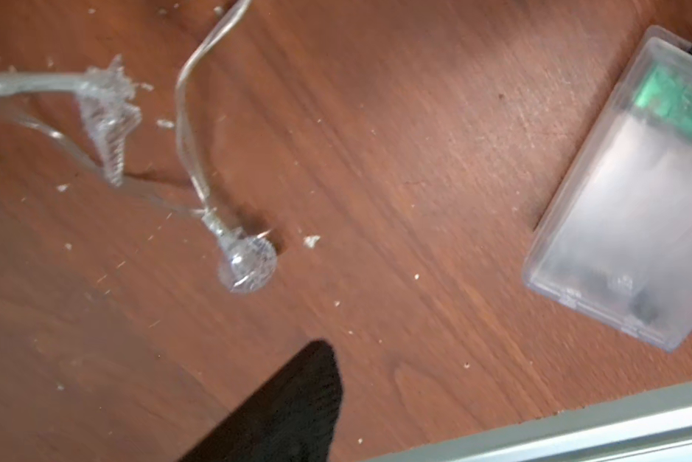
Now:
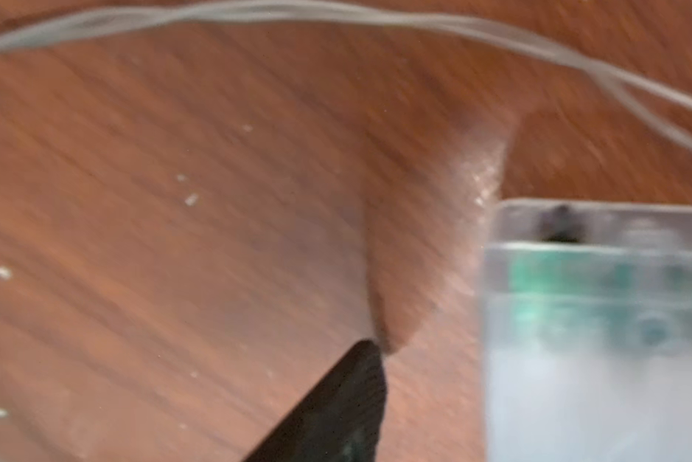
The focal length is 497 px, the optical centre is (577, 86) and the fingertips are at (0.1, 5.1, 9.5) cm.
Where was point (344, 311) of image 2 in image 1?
[440, 90]
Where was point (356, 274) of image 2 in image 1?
[456, 62]
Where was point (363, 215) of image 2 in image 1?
[475, 17]
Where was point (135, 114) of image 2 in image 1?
out of view
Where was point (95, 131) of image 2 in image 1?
out of view
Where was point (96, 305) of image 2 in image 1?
[271, 50]
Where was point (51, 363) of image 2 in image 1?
[225, 92]
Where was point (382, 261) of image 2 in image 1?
[477, 56]
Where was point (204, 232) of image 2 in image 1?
[366, 8]
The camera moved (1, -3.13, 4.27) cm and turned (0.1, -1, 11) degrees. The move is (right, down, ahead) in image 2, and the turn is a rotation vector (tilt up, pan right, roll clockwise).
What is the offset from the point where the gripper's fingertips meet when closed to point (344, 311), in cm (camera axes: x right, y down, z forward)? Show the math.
Match in image 1: (440, 90)
Lens distortion: small
Without the rotation = (440, 90) rotated by (-0.1, 1, -11) degrees = (453, 116)
Disparity in y = 116 − 311 = -195 px
Pixels from centre = 116 − 86 = 30 px
Depth = (focal length × move down − pixels from centre × move ahead) / disparity = (497 × (-3.13) − 30 × 4.27) / (-195) = (-1555.61 − 128.1) / (-195) = -1683.71 / (-195) = 8.6 cm
Right of the camera ≈ -4.1 cm
Down from the camera ≈ 3.7 cm
From the fingertips = (right, down, depth) − fingertips = (-4.1, 3.7, 8.6) − (0.1, 5.1, 9.5) = (-4.2, -1.4, -0.9) cm
Between the fingers? maybe
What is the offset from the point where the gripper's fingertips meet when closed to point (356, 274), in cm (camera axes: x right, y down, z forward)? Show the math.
Match in image 1: (456, 62)
Lens distortion: small
Without the rotation = (456, 62) rotated by (-0.1, 1, -11) degrees = (463, 86)
Disparity in y = 86 − 274 = -188 px
Pixels from centre = 86 − 86 = 0 px
Depth = (focal length × move down − pixels from centre × move ahead) / disparity = (497 × (-3.13) − 0 × 4.27) / (-188) = (-1555.61 − 0) / (-188) = -1555.61 / (-188) = 8.3 cm
Right of the camera ≈ -3.7 cm
Down from the camera ≈ 2.9 cm
From the fingertips = (right, down, depth) − fingertips = (-3.7, 2.9, 8.3) − (0.1, 5.1, 9.5) = (-3.8, -2.2, -1.2) cm
Between the fingers? no
